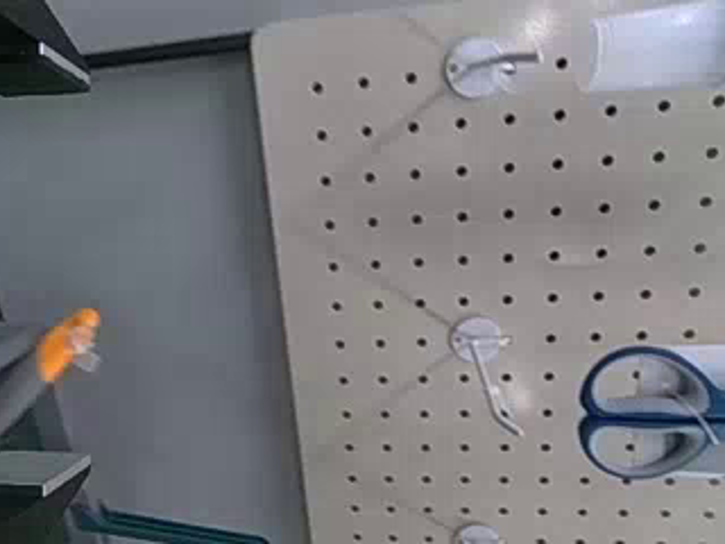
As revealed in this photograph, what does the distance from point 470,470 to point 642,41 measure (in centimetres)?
29.9

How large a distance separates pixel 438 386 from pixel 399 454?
6.5cm

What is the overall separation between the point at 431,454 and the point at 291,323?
14.7 centimetres

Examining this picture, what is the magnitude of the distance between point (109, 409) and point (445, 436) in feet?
0.95

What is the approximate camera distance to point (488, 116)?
11.99 inches

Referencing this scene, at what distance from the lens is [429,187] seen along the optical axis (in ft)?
1.05

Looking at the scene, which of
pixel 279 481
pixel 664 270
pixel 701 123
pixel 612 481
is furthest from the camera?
pixel 279 481

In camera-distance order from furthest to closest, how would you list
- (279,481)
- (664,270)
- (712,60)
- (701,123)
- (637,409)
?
(279,481), (664,270), (701,123), (637,409), (712,60)

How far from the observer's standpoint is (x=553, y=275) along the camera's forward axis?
329 mm

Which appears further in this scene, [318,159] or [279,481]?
[279,481]

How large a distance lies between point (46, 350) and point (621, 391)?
0.36 metres

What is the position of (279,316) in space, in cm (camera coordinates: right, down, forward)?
(-6.5, 3.5, 38.1)

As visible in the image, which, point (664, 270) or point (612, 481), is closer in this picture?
point (664, 270)

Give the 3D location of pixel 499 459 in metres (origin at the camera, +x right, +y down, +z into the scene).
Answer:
(0.101, 0.140, 0.371)

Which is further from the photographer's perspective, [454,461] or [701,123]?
[454,461]

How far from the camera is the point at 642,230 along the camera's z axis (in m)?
0.32

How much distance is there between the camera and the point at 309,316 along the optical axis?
349mm

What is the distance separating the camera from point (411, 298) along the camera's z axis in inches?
13.39

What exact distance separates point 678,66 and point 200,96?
278mm

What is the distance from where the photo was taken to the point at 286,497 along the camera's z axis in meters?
0.43

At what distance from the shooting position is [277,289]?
0.38 m

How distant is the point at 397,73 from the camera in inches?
11.85

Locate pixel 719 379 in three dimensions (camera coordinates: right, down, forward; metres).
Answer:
(0.178, 0.054, 0.257)
